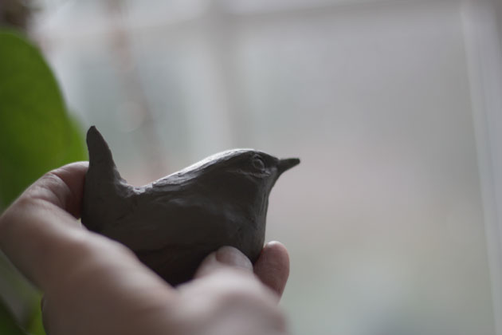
From where this photo was taken, how far away is the wren sculpture at [182, 206] (centimetres)? No need to be exact. Leave out the unit. 29
